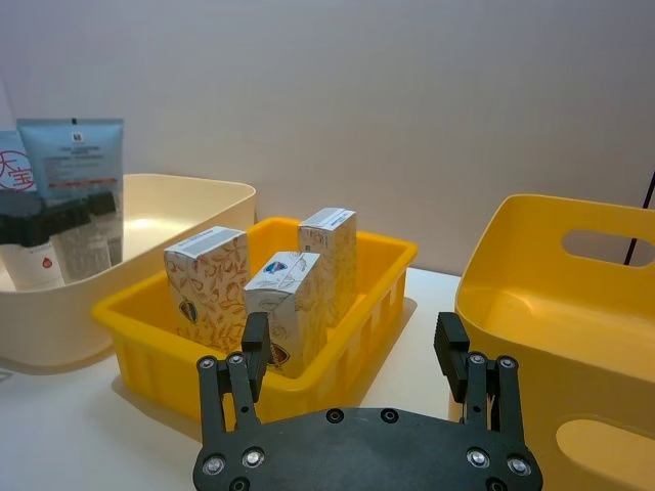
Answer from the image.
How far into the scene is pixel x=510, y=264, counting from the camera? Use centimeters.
About 44.1 cm.
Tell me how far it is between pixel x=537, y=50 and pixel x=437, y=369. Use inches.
About 12.8 in.
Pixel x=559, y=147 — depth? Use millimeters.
About 416 mm.
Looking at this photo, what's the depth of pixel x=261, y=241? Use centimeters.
About 45.3 cm.
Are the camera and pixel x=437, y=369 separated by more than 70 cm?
No.
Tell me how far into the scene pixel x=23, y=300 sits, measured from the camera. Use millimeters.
About 289 mm.
